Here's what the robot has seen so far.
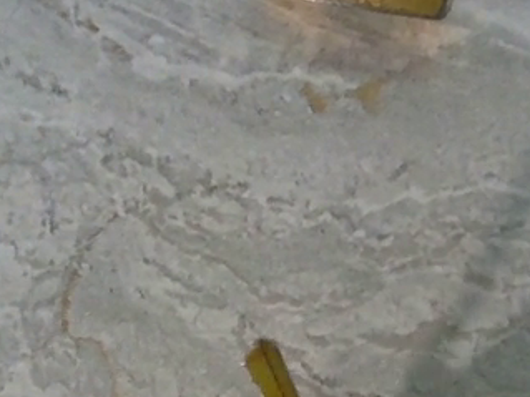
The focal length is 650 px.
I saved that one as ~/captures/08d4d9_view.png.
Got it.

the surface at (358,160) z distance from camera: 3.6 in
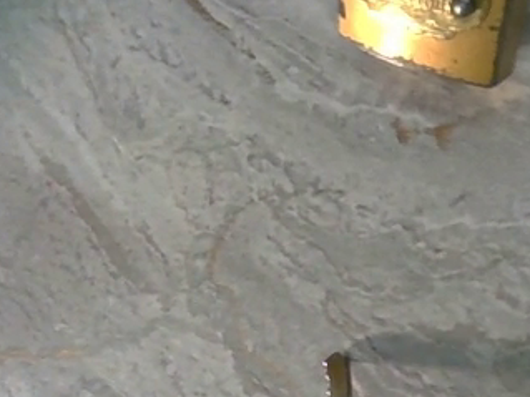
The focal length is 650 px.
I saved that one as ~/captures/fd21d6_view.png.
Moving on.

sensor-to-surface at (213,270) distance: 5.5 in
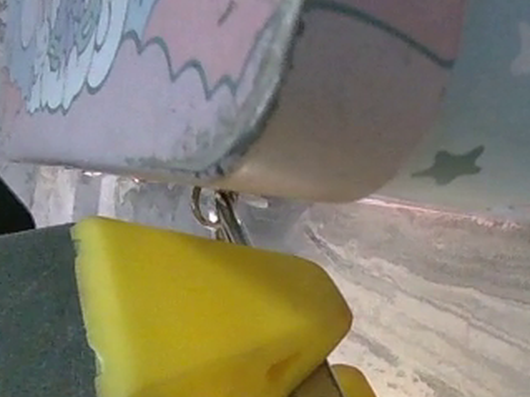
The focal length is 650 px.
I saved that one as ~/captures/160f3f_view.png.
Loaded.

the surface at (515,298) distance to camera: 4.5 in
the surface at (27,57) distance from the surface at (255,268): 3.4 in
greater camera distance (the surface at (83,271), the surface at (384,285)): the surface at (384,285)
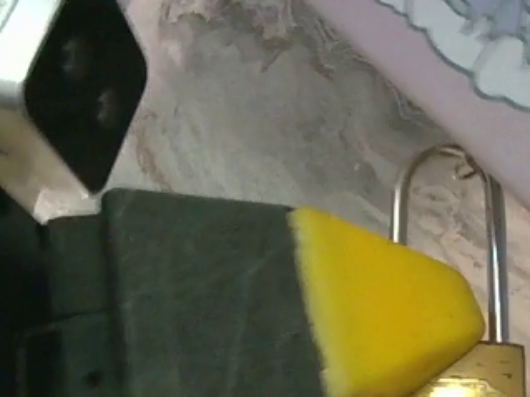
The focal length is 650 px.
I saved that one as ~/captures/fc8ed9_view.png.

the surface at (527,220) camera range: 6.8 in
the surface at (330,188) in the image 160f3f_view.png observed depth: 2.3 in
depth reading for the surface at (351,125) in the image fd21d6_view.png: 4.7 in
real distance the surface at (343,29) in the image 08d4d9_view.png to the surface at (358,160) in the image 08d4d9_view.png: 0.7 in
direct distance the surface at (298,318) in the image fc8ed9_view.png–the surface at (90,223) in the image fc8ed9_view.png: 1.7 in
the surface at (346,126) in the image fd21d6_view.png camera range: 4.8 in
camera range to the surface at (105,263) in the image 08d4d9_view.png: 4.1 in
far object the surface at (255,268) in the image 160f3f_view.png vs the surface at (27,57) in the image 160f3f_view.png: the surface at (27,57) in the image 160f3f_view.png
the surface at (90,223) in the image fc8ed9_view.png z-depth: 4.8 in
